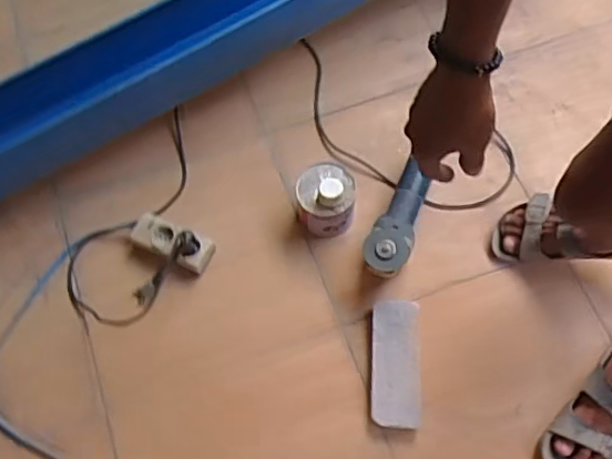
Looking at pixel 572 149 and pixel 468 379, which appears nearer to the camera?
pixel 468 379

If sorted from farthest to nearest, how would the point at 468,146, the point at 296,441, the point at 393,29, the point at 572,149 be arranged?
the point at 393,29 → the point at 572,149 → the point at 296,441 → the point at 468,146

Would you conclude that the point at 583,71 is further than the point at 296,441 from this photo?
Yes

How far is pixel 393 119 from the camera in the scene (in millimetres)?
1167

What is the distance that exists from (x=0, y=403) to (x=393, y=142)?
2.534 ft

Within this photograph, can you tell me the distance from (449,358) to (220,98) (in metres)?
0.596

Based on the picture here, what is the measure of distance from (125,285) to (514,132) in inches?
28.63

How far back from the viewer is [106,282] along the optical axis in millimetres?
1060

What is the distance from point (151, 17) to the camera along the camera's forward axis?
3.534 ft

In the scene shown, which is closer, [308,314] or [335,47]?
[308,314]

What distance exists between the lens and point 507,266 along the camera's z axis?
3.469 ft

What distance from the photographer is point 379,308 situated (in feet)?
3.323

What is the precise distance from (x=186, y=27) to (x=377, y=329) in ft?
2.021

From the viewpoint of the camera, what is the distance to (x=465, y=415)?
3.184 feet

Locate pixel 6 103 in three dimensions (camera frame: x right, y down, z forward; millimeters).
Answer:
(-480, -201, 1032)

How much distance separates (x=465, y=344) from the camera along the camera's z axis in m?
1.015

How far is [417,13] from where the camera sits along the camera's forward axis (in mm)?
1228

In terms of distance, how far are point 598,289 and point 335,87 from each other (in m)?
0.593

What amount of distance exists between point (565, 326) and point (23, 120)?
0.926m

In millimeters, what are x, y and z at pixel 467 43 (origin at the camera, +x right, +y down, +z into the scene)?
(124, -143, 498)

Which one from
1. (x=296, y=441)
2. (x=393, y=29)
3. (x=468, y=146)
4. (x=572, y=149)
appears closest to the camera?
(x=468, y=146)

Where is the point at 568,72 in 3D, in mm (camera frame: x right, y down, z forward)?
(489, -292, 1201)

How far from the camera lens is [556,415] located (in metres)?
0.974
